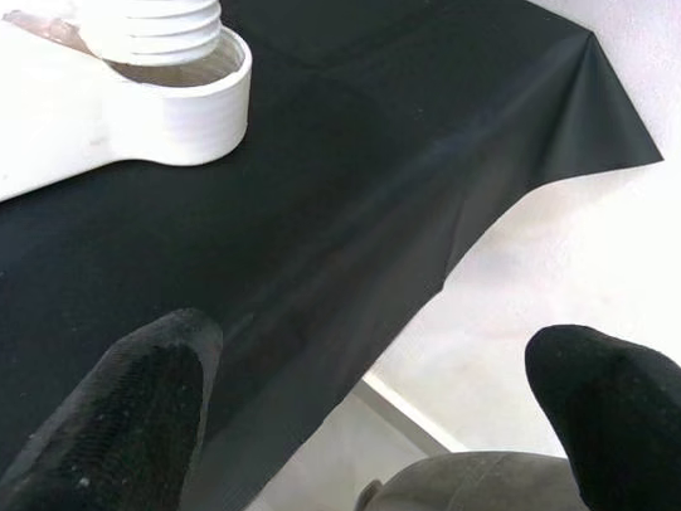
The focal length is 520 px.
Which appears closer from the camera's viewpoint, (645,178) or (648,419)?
(648,419)

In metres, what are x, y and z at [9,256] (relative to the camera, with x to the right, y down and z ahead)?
(-0.131, 0.000, 0.199)

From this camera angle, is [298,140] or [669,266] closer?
[298,140]

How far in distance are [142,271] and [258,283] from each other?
47 millimetres

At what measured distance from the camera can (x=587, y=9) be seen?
39.9cm

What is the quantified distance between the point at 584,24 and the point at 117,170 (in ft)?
1.244

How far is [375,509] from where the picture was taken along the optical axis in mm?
428

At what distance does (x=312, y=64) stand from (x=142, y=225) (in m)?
0.158

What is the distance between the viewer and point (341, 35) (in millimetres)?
342

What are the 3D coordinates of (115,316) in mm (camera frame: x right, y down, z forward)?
(-86, 23, 192)

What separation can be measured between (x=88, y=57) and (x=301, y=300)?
0.410 ft

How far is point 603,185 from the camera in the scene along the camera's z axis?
0.471m

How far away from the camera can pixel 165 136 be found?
0.223 metres

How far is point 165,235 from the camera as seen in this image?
0.216 m

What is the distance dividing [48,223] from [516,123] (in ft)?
0.968

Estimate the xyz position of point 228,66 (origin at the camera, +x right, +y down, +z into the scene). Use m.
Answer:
(-0.051, -0.086, 0.229)

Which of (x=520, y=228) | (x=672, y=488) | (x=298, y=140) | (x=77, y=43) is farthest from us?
(x=520, y=228)

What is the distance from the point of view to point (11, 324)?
0.185 metres

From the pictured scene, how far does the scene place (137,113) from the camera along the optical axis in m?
0.208

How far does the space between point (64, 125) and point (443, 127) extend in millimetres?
200

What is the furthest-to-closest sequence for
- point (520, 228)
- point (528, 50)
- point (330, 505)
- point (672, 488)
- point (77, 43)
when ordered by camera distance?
point (330, 505) > point (520, 228) > point (528, 50) > point (77, 43) > point (672, 488)

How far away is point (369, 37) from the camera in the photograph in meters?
0.347

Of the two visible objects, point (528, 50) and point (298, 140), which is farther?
point (528, 50)
